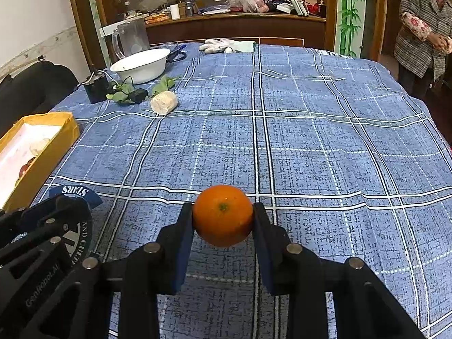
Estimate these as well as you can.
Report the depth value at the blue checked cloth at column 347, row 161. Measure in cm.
20.8 centimetres
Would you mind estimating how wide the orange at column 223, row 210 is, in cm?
2.9 centimetres
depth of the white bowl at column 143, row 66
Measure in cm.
37.5 centimetres
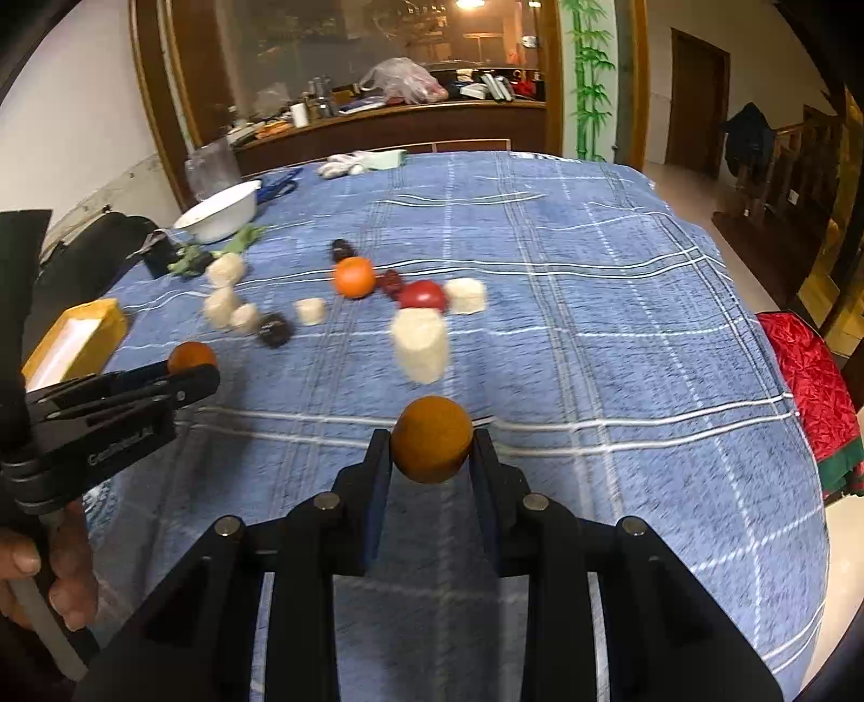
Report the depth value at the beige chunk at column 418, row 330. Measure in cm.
17.1 centimetres
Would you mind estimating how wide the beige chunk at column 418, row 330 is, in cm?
2.8 centimetres
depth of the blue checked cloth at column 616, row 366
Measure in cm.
17.3 centimetres
